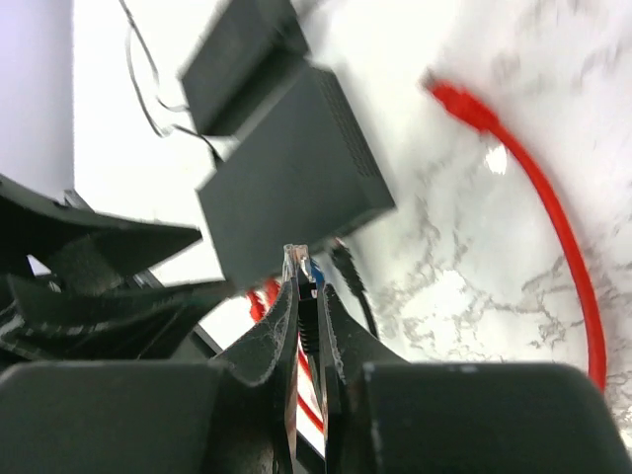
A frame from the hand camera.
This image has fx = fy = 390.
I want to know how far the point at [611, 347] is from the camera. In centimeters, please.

15.9 cm

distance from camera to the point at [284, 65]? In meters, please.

0.253 m

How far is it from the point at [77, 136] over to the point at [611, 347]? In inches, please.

29.0 in

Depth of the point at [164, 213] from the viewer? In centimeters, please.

43.7 cm

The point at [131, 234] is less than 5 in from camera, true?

no

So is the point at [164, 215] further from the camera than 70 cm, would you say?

no

